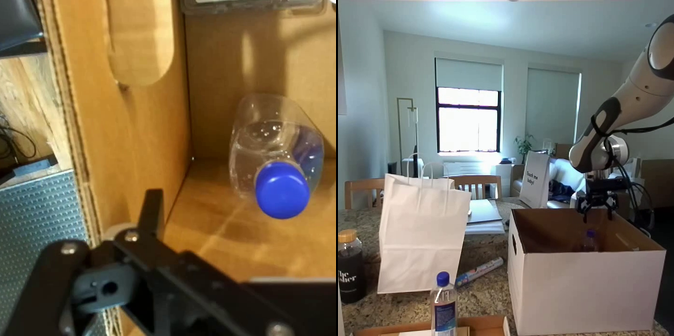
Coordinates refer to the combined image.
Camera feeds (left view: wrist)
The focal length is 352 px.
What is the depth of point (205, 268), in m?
0.09
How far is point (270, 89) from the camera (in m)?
0.36
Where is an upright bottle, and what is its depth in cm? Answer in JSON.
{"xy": [271, 139], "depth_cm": 25.9}
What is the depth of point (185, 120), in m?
0.34
